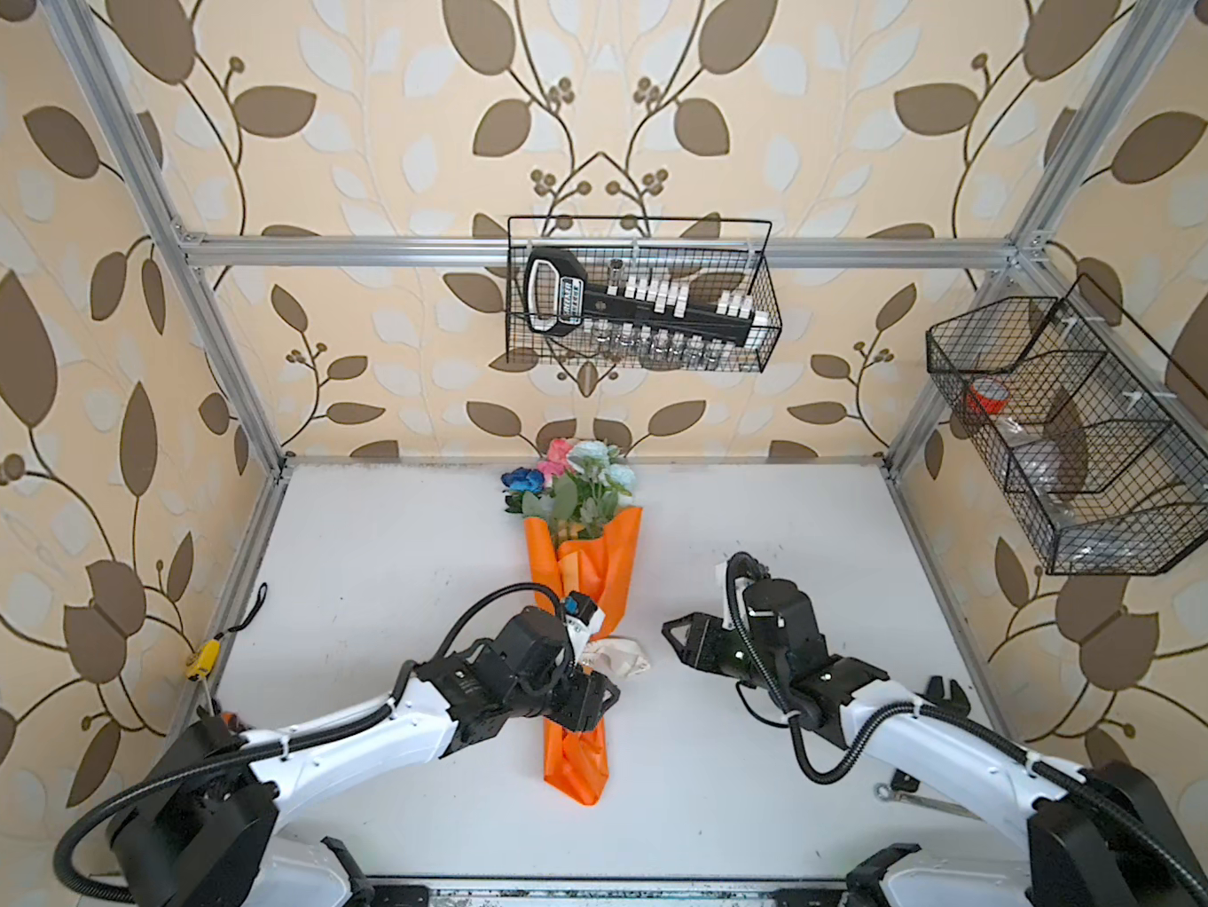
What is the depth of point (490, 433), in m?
1.23
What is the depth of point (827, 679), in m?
0.64
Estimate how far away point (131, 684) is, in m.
0.86
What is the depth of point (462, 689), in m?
0.61
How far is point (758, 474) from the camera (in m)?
1.22
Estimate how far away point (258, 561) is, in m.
1.11
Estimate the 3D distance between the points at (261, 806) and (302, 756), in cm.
4.8
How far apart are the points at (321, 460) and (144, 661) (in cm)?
48.9
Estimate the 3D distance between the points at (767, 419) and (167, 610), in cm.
103.8
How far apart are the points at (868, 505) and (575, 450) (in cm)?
55.0
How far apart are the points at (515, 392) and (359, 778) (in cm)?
76.9
